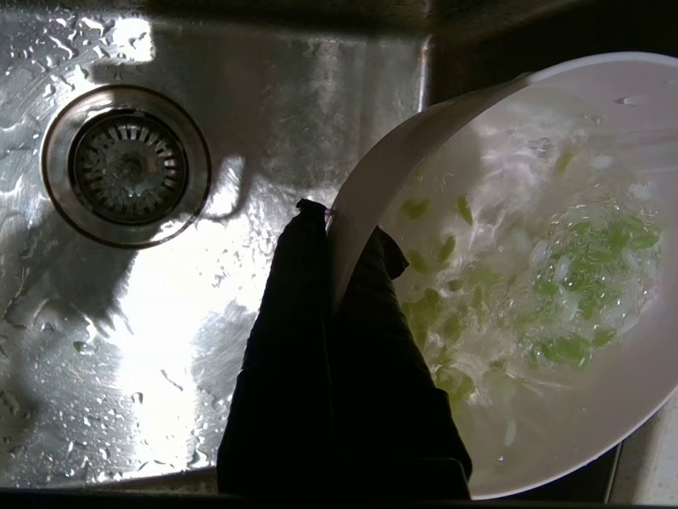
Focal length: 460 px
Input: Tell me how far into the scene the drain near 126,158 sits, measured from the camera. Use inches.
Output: around 12.8 inches
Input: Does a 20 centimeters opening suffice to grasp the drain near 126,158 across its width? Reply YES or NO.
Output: YES
